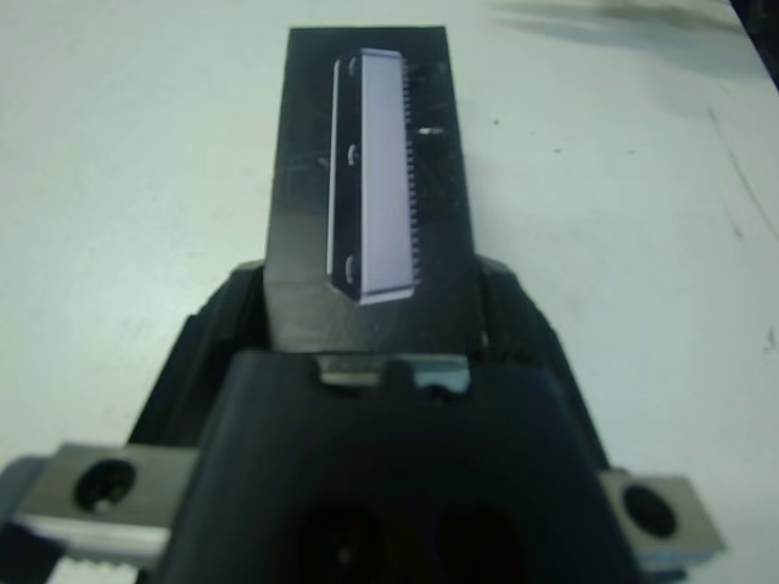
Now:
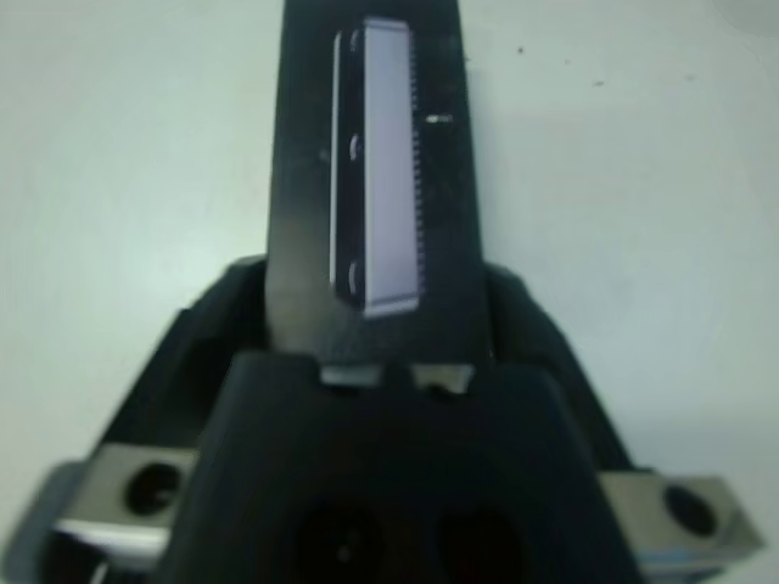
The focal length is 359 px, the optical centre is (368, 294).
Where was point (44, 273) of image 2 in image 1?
[89, 235]
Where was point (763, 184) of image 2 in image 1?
[688, 235]
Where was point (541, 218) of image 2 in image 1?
[507, 241]
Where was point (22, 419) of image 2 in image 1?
[39, 355]
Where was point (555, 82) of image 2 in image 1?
[523, 145]
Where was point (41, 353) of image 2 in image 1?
[72, 300]
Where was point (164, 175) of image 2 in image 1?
[208, 174]
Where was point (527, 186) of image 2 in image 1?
[498, 216]
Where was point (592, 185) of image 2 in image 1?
[548, 221]
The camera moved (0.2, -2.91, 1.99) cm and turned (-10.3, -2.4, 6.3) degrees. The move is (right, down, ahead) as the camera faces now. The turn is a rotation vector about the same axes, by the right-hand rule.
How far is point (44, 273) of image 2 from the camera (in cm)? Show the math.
Match in image 1: (89, 235)
Lens distortion: small
With the camera's turn undone = (89, 235) rotated by (10.3, 2.4, -6.3) degrees = (94, 200)
Shift in y = 200 - 273 = -73 px
Pixels from centre = 200 - 294 = -94 px
Depth = (focal length * move down - pixels from centre * move ahead) / shift = (359 * (-2.91) - (-94) * 1.99) / (-73) = (-1044.69 - (-187.06)) / (-73) = -857.63 / (-73) = 11.7 cm
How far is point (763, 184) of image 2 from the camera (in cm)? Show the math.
Match in image 1: (688, 235)
Lens distortion: too large to triangulate
Estimated depth: about 12.0 cm
